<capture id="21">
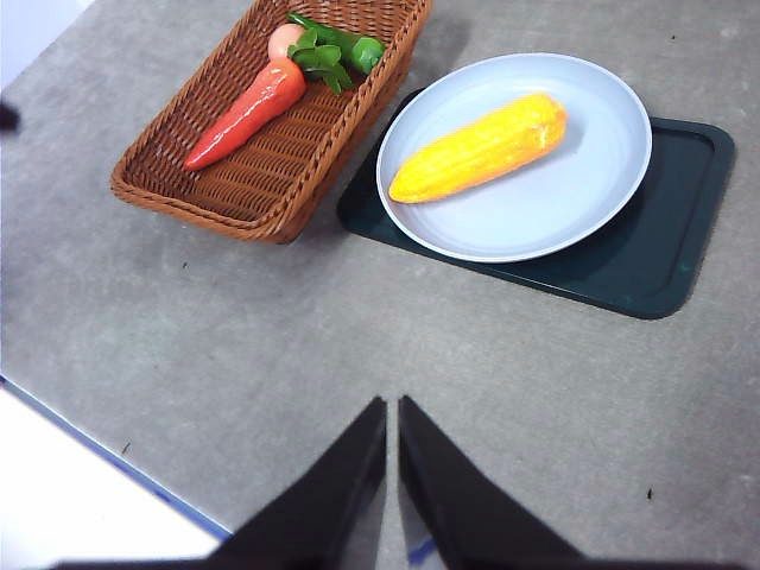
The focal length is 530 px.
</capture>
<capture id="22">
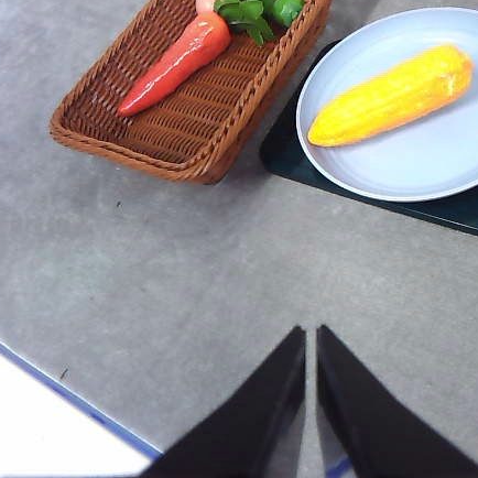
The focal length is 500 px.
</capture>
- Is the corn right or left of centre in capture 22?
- right
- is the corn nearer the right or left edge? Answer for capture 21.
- right
